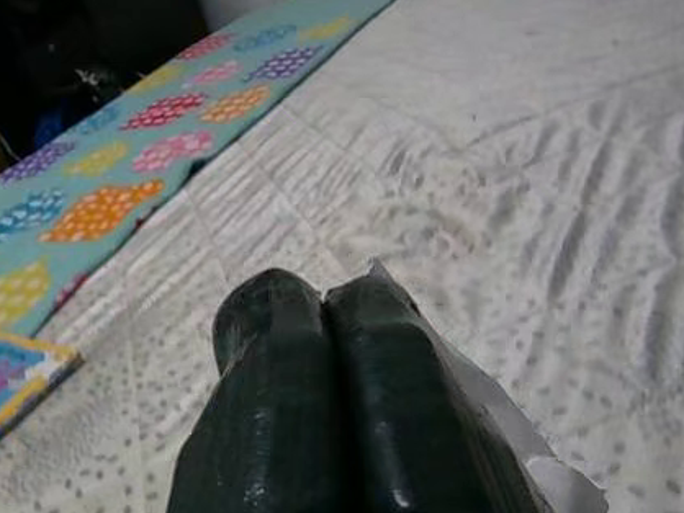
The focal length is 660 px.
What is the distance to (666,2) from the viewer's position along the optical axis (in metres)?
0.948

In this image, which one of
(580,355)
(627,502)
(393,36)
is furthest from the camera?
(393,36)

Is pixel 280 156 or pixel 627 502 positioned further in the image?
pixel 280 156

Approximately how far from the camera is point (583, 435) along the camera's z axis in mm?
383

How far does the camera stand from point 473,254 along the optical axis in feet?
1.836

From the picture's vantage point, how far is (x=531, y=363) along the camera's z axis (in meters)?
0.439

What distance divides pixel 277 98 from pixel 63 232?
1.321ft

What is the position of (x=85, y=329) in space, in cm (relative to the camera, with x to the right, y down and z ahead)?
(-24.7, 7.1, 61.7)

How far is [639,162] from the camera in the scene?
0.618 metres

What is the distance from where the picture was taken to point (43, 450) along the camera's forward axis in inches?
19.06

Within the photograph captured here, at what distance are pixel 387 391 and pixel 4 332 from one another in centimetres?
67.0

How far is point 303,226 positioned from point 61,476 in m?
0.332

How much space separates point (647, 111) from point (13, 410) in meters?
0.657

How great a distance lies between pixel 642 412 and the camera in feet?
1.270

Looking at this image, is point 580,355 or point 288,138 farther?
point 288,138

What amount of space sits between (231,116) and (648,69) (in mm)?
566

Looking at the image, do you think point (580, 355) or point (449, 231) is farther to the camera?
point (449, 231)

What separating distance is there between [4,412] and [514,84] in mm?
677

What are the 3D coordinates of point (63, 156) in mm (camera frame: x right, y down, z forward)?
(-474, -169, 1091)

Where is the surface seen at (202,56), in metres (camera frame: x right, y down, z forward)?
(-0.296, -0.418, 1.387)

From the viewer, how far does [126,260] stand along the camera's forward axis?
71.4 cm

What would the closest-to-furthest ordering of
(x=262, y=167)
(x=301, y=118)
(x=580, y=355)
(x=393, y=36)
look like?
(x=580, y=355) → (x=262, y=167) → (x=301, y=118) → (x=393, y=36)

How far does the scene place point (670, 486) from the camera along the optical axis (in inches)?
13.61
